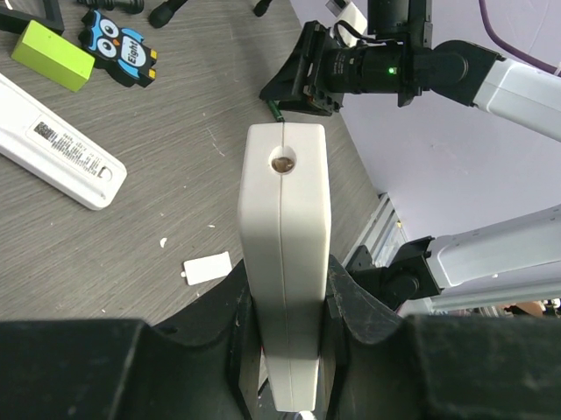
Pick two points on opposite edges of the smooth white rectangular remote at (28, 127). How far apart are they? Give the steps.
Physical size ≈ 4.7 cm
Opposite edges: (9, 158), (43, 105)
Apparent size = √((43 − 9)² + (158 − 105)²) = 63 px
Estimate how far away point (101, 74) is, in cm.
35.3
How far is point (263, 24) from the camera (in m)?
0.61
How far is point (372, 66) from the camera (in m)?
0.45
